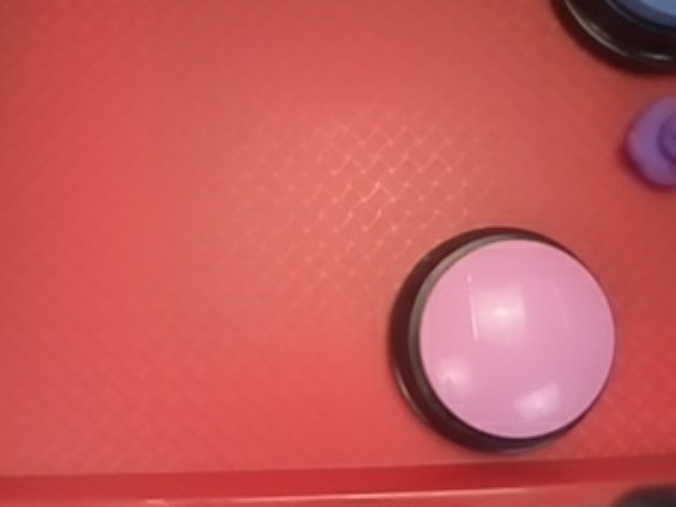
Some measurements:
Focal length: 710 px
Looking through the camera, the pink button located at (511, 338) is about 24.9 centimetres away.
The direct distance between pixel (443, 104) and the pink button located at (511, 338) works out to 10.6 centimetres.
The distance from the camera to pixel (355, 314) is 28.6 centimetres.
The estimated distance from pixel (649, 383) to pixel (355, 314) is 12.4 centimetres.
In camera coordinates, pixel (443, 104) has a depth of 30.1 centimetres.
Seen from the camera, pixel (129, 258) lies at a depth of 28.8 centimetres.
